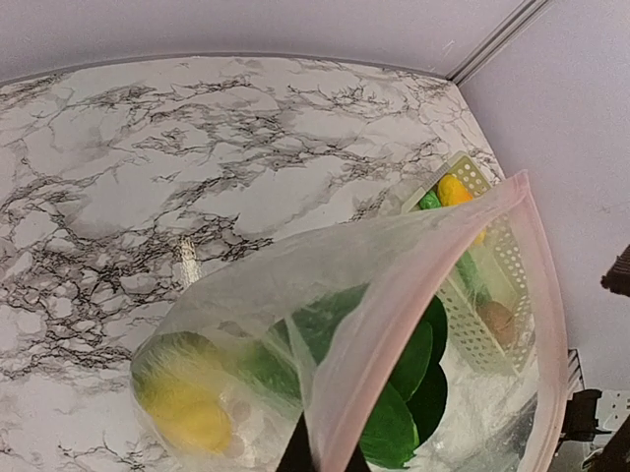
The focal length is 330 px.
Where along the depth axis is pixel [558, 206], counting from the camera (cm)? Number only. 59.1
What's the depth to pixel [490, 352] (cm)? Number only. 40.5
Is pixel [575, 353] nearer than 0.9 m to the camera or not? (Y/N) Y
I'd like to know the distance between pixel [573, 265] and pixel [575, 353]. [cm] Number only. 21.1
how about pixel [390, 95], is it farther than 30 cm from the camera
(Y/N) Y
